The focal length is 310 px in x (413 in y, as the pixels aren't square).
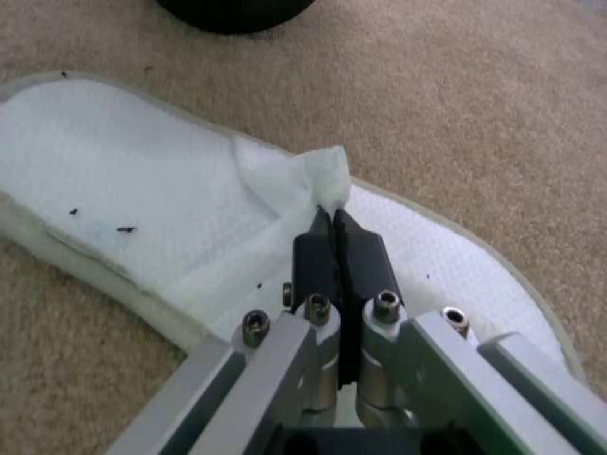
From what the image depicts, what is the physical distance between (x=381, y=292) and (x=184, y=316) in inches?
3.30

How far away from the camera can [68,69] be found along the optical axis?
0.626 ft

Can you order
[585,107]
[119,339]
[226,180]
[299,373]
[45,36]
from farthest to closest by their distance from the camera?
[585,107], [45,36], [226,180], [119,339], [299,373]

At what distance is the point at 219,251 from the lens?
5.67 inches

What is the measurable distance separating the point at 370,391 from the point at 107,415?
0.099 meters

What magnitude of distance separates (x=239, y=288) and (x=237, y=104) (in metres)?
0.110

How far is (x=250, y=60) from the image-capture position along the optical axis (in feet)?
0.789

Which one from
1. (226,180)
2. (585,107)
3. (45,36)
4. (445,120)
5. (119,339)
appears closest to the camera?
(119,339)

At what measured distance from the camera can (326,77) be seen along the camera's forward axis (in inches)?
9.93

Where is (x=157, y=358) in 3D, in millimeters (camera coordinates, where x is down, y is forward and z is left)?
(42, 128, 61)

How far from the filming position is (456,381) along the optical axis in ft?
0.207

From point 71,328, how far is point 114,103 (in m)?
0.104

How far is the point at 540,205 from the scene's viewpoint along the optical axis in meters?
0.229

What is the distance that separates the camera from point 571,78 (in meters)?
0.391

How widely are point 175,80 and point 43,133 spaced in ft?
0.256

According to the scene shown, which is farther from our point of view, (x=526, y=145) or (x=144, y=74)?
(x=526, y=145)

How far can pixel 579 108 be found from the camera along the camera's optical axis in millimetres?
344

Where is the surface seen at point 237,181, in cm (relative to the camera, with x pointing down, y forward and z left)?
(-1.7, 16.6, 3.6)

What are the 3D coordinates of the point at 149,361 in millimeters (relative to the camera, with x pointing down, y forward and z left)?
(43, 127, 64)

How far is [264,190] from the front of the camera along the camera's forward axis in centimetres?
16.1

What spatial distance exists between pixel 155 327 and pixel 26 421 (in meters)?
0.046

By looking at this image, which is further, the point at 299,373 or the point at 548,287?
the point at 548,287

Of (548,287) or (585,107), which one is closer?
(548,287)
